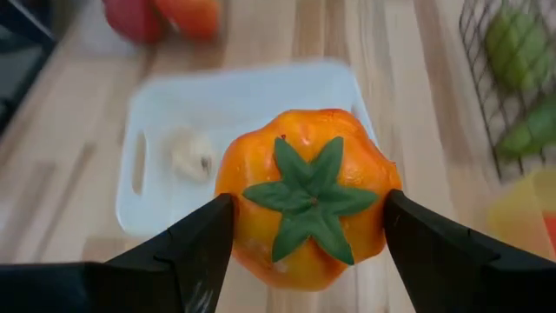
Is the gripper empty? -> No, it's holding something.
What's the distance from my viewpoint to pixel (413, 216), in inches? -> Approximately 3.2 inches
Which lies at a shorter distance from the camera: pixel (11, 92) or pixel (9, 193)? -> Pixel (9, 193)
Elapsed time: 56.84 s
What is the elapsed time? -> 56.84 s
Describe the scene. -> A dark gripper holds an orange, tomato-like item with a green leafy top above a wooden surface. Behind it is a white board or tray with a small whitish object on it. Blurry red and orange round items sit at the top left, and a wire basket with green items is at the right.
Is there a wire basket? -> Yes, there is a wire basket on the right side with green items in it.
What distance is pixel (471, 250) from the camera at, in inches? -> Approximately 2.4 inches
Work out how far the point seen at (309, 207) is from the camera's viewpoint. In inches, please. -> Approximately 4.0 inches
